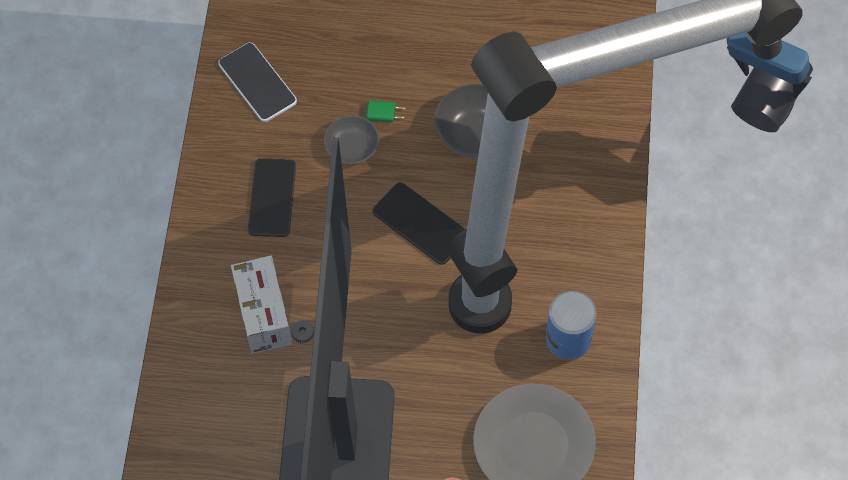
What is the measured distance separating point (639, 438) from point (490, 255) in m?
1.134

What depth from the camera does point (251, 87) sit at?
9.923 ft

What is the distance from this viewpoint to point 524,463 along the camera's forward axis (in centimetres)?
271.9

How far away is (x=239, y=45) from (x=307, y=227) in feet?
1.258

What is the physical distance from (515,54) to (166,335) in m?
0.902

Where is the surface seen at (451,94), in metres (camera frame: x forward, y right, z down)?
(2.975, 0.047, -0.248)

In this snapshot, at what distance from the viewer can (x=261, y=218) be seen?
2911mm

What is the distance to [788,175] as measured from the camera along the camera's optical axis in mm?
3892

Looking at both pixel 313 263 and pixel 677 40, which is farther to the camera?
pixel 313 263

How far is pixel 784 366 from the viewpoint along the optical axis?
3689 millimetres

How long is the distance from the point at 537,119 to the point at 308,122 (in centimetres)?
39.4

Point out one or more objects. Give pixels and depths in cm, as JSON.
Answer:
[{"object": "plate", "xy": [534, 435], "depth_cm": 273.9}, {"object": "phone", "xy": [257, 82], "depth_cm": 302.9}]

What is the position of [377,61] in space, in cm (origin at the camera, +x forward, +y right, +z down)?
(305.4, -8.2, -31.3)

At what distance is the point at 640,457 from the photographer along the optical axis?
141.87 inches

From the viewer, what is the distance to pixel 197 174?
9.708ft

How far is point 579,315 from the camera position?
8.903 feet

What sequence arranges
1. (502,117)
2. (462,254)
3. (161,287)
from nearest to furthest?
(502,117) → (462,254) → (161,287)

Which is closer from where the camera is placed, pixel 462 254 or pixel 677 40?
pixel 677 40
